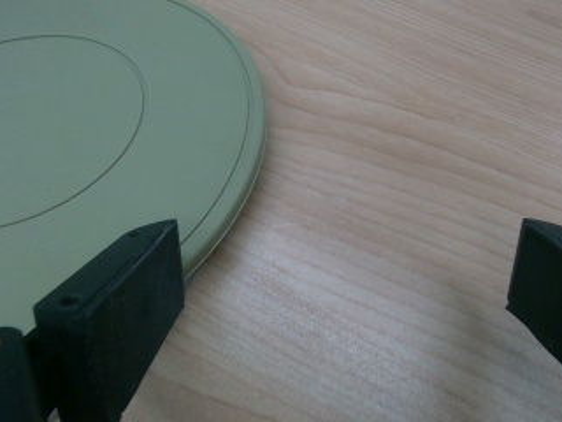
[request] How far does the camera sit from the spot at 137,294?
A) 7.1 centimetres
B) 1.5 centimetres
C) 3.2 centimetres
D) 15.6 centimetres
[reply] A
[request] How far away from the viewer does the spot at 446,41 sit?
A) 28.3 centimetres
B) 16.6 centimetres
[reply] B
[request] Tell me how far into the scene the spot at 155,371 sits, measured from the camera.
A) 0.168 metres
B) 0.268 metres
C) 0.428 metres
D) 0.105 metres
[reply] D
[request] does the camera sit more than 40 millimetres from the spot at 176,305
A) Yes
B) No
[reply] A
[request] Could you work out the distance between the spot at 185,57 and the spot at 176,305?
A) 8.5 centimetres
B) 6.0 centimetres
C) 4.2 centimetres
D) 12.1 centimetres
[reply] A
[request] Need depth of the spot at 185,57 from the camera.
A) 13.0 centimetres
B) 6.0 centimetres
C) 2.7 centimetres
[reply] A
